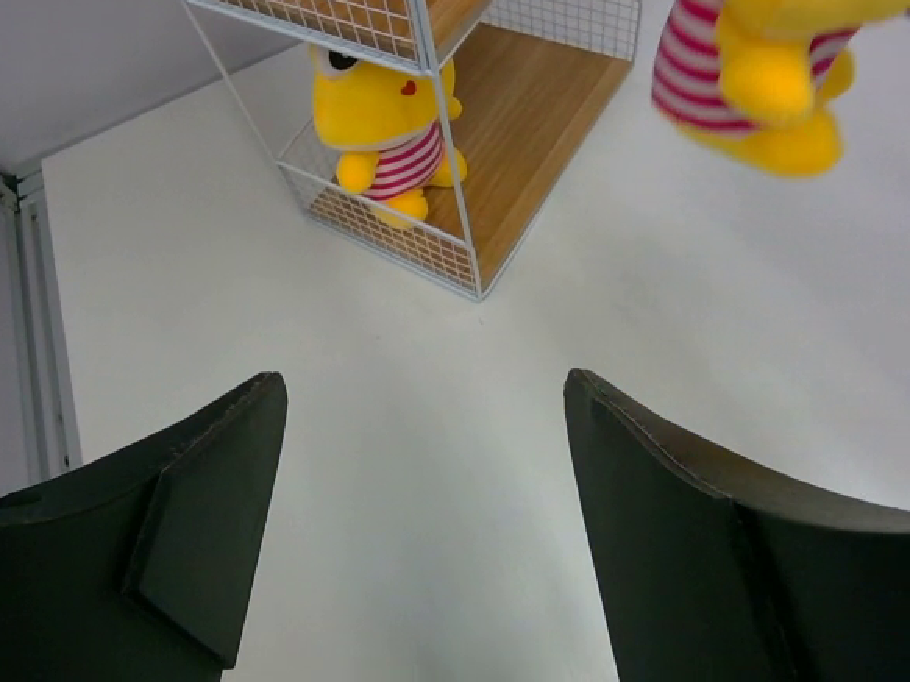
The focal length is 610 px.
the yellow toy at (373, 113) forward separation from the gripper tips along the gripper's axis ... 11.7 in
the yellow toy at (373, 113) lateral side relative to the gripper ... left
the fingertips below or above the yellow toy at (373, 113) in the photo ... below
